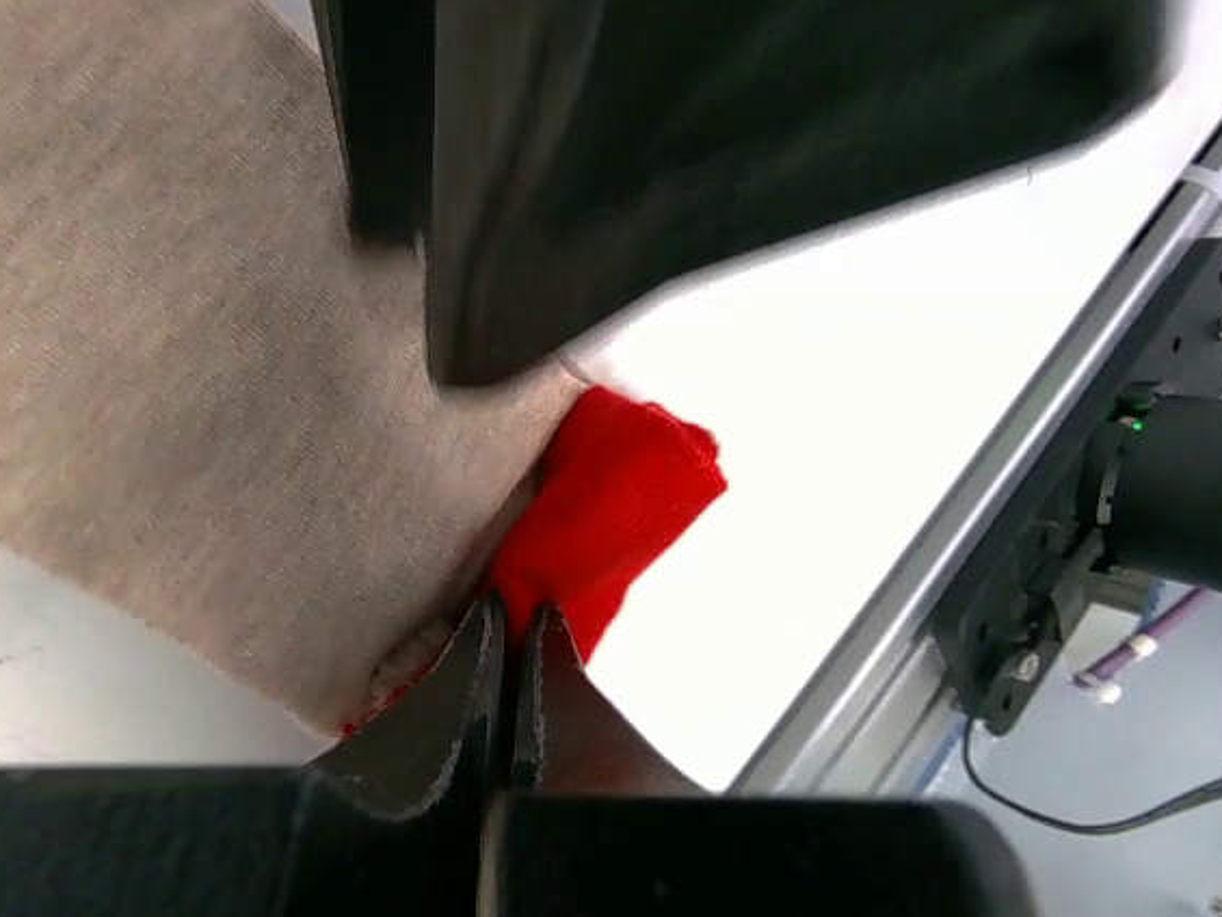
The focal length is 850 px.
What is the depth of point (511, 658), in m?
0.12
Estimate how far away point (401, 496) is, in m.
0.14
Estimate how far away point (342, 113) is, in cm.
9.4
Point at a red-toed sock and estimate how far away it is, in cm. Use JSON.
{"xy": [630, 472], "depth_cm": 14.4}
